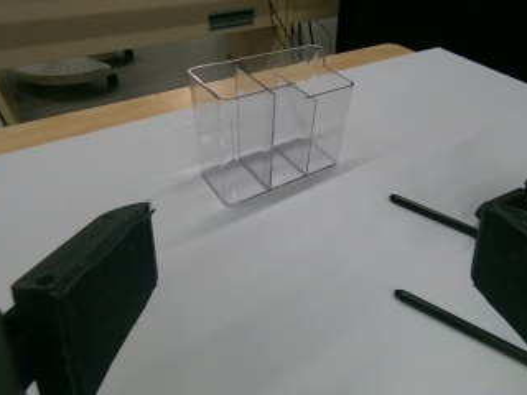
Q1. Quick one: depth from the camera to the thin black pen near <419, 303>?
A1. Somewhere near 24.0 centimetres.

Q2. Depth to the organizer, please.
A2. Looks like 26.1 centimetres.

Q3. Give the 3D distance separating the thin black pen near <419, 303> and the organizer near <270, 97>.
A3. It comes to 17.7 centimetres.

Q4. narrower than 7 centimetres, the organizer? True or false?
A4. False.

